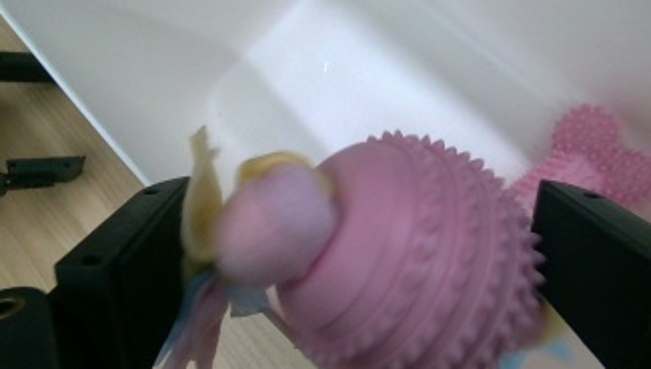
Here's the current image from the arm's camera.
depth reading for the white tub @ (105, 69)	187 mm
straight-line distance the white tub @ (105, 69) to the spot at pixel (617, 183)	244 mm
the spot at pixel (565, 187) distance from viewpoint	90 mm
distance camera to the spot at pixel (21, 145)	297 mm
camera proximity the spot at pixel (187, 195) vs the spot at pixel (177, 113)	the spot at pixel (187, 195)
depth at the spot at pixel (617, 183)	211 mm
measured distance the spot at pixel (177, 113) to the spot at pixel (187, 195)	177 mm
